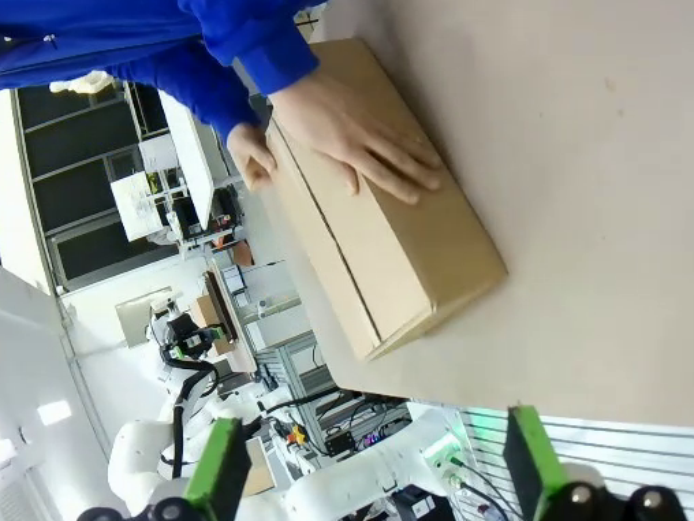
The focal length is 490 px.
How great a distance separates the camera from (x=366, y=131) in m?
0.482

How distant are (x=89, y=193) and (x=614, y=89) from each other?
6.071 metres

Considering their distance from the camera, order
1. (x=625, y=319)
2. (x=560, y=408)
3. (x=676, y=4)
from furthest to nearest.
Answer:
(x=560, y=408)
(x=625, y=319)
(x=676, y=4)

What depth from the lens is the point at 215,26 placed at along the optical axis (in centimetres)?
44.1

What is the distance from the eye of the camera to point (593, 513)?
0.085 meters

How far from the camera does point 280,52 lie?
460 millimetres

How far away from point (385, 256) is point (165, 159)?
4.659 metres

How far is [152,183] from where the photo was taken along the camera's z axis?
4.719 m

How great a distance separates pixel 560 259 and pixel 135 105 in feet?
20.419

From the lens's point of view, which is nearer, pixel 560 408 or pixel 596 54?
pixel 596 54

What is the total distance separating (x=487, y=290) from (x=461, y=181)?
12.4cm

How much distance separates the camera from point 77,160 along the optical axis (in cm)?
531.6

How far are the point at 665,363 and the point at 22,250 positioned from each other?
5.777 metres

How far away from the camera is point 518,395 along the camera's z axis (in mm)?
540

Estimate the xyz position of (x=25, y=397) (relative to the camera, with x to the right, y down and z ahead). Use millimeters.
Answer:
(-2719, 1113, 3437)

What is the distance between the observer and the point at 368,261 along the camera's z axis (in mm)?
544

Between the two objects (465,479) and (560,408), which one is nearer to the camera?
(560,408)

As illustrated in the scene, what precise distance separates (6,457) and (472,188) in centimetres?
356.9

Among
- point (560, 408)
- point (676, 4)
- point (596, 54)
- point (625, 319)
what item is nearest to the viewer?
point (676, 4)

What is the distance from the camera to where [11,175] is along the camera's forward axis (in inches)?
180.22

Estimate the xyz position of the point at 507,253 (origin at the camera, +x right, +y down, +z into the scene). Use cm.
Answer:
(16.3, -0.8, 48.6)

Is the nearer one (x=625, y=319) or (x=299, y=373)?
(x=625, y=319)

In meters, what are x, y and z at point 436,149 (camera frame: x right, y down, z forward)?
(0.099, -0.123, 0.534)
